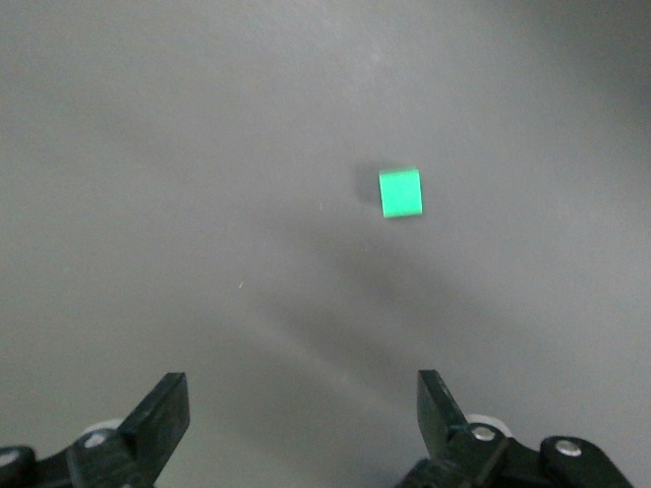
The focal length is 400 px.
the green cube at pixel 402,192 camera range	372 mm
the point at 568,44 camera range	334 mm
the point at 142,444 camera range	117 mm
